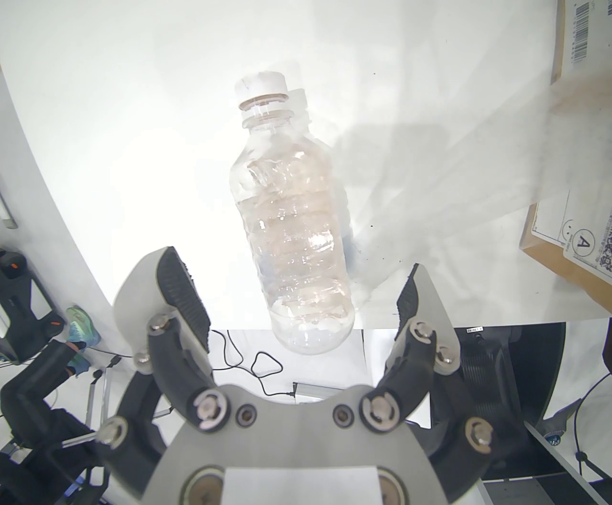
How far away does the spot at pixel <499, 313> sit from the point where this was shot? Approx. 19.2 cm
What's the range from the camera to the spot at pixel <545, 252>? Approx. 14.2 cm
What is the depth value of the spot at pixel <305, 361>? Approx. 112.6 cm
Compute the depth of the spot at pixel <198, 89> in camera coordinates. Approx. 16.2 cm
Give the depth of the spot at pixel <256, 335> relative to the camera. Approx. 112.0 cm
